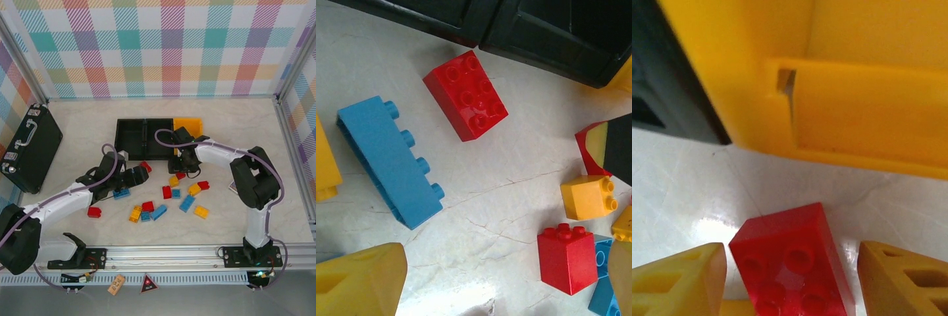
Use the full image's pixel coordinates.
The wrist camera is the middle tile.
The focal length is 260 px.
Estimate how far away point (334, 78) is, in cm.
13.5
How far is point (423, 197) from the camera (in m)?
0.128
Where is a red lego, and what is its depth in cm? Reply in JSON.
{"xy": [465, 95], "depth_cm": 15.7}
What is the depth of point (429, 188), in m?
0.130
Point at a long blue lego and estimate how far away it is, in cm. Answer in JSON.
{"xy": [390, 161], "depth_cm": 12.0}
